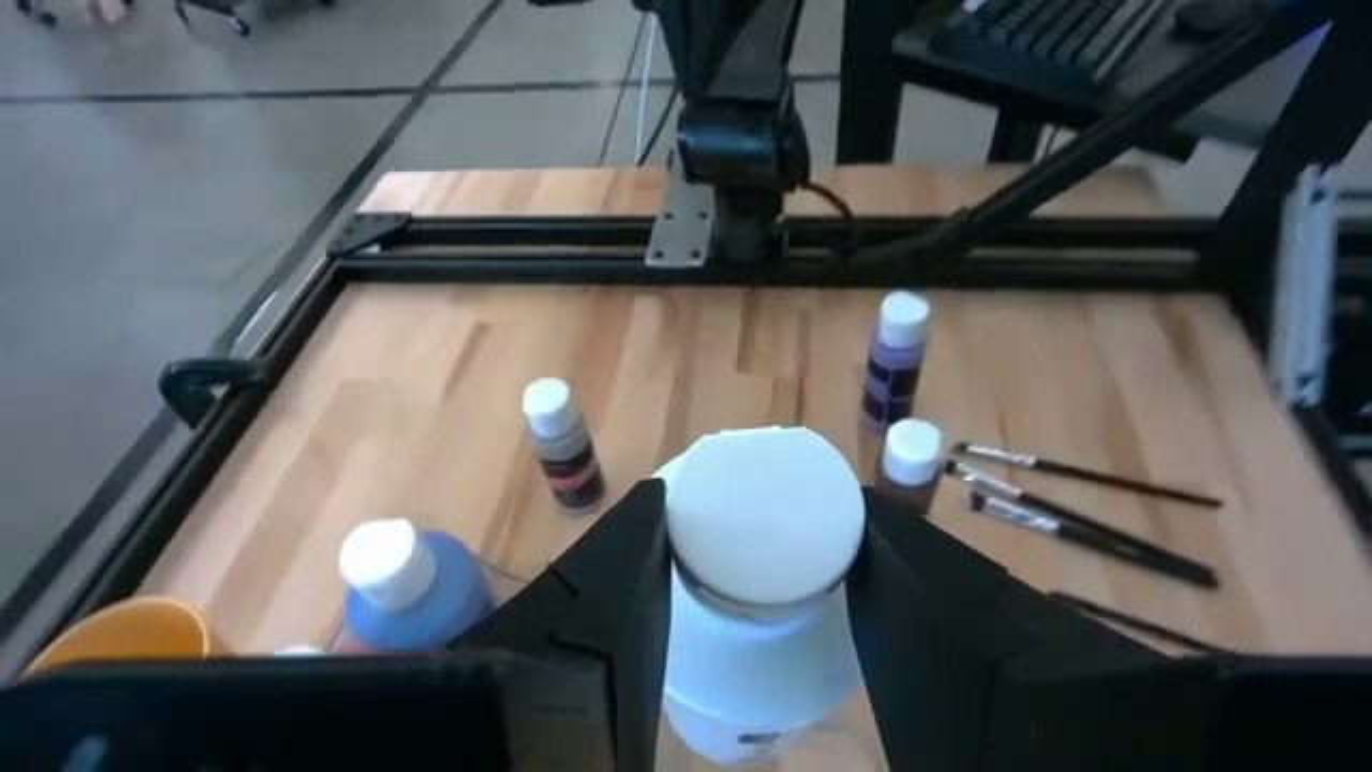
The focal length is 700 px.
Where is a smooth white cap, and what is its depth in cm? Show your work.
Pixel: (903, 320)
Opposite edges: (903, 292), (903, 346)
Size in the image = 346 - 292 = 54 px
Actual size ≈ 3.1 cm
Distance from the camera = focal length · actual size / size in the image = 700 · 3.1 / 54 = 40.2 cm
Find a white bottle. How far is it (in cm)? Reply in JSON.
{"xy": [764, 492], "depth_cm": 9.3}
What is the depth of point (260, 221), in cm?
233.1
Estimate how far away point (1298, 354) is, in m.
0.45
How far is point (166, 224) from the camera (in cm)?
237.4
